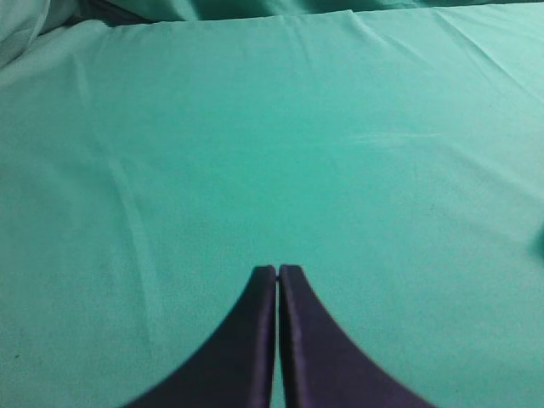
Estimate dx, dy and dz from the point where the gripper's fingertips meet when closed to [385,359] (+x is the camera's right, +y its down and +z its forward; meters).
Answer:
(0.062, 0.064, 0.116)

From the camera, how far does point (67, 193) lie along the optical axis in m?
0.342

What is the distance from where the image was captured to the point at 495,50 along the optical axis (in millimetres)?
508

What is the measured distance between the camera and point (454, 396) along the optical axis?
22.1cm

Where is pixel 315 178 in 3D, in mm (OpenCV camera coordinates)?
(36, -9, 347)

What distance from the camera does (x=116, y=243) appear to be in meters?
0.305

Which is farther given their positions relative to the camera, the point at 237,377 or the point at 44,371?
the point at 44,371

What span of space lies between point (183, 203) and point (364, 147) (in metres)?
0.167

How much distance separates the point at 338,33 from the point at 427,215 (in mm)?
319

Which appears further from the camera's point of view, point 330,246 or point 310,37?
point 310,37

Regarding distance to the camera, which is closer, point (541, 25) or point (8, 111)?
point (8, 111)

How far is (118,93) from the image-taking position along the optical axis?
0.448 meters

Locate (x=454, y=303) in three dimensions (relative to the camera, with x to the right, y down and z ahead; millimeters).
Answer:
(113, 70, 262)

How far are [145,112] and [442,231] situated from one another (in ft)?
0.977

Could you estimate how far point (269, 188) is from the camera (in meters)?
0.341

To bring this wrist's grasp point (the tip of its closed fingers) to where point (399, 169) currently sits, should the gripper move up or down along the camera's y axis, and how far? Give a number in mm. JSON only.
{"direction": "up", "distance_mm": 49}

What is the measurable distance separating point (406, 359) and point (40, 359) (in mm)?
212

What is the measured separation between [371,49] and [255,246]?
1.074ft

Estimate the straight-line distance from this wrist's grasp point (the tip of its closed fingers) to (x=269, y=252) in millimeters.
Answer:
174

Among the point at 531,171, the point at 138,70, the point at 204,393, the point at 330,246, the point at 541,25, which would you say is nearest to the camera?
the point at 204,393

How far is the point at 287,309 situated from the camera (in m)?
0.091

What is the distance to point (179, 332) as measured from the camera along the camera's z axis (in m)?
0.255

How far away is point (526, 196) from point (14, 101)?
1.591 feet

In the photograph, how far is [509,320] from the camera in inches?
9.95

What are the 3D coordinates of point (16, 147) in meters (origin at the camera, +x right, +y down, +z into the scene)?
(-0.232, -0.039, 0.383)

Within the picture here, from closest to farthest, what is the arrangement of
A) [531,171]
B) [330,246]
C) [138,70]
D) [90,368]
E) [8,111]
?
[90,368], [330,246], [531,171], [8,111], [138,70]

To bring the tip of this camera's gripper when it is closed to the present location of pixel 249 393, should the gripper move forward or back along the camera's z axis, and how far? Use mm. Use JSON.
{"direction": "back", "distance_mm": 58}
